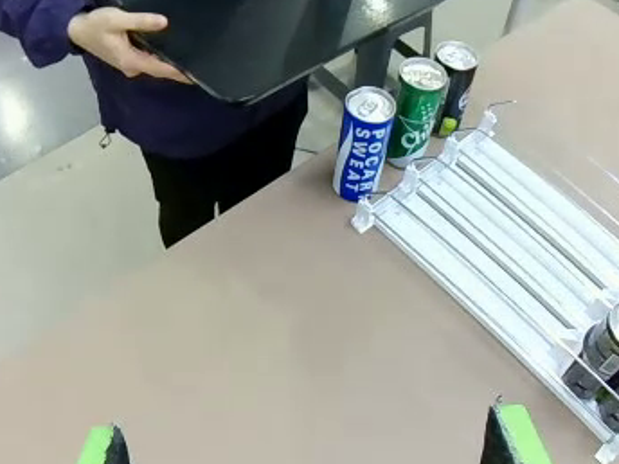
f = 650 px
is the tray @ (222, 9) closer than 0.3 m to the camera
Return JSON. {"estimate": false}
How far apart are the tray @ (222, 9) and the surface at (252, 119) in real space, point to point (meters)? Return JSON. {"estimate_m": 0.274}
Depth to the surface at (610, 78), please. (Unit: meters) Return JSON. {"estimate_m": 0.927}
Give an estimate of the distance between the surface at (319, 92) and the surface at (38, 8). (Unit: meters) Return JSON. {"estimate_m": 1.467}
Can you estimate how far the surface at (296, 364) is from the surface at (378, 409) (meters)? Return JSON. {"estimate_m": 0.091}
